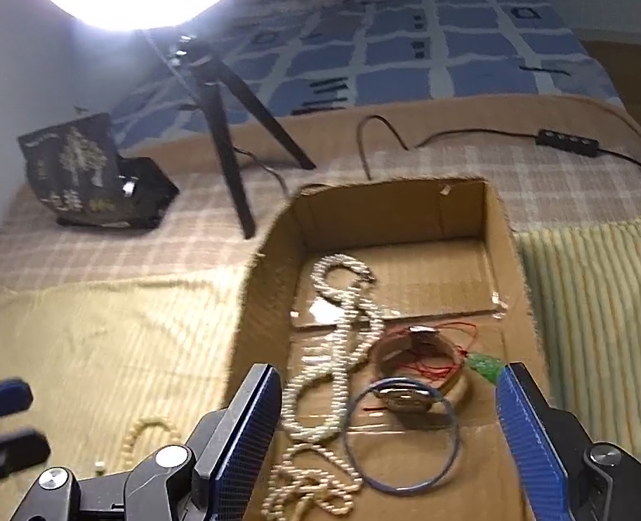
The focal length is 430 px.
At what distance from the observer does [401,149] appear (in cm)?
45.6

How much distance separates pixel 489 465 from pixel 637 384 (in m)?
0.12

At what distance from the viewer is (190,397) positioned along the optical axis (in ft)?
1.04

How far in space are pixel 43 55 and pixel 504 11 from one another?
97.9 cm

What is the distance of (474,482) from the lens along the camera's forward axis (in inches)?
8.53

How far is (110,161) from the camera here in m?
0.43

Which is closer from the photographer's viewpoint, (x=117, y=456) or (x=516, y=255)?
(x=516, y=255)

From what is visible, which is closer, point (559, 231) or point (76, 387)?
point (559, 231)

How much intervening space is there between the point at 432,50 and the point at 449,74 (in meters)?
0.11

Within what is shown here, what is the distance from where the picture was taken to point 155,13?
0.32m

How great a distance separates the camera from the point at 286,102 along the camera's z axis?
64.2 centimetres

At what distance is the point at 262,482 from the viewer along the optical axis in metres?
0.24

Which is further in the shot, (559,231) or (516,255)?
(559,231)

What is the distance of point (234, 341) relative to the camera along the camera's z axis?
0.861ft

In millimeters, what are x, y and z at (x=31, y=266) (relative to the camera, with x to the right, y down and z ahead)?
(-413, 8, 512)

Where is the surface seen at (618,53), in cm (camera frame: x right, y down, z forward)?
(102.9, -75.4, 114.1)

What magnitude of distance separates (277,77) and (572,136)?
1.682 ft

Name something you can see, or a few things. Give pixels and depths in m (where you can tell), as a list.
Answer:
- green pendant (486, 368): 0.262 m
- shallow cardboard box (507, 241): 0.263 m
- black tripod (228, 156): 0.405 m
- blue bangle (400, 448)
- long pearl necklace (338, 347)
- small bead bracelet (140, 435)
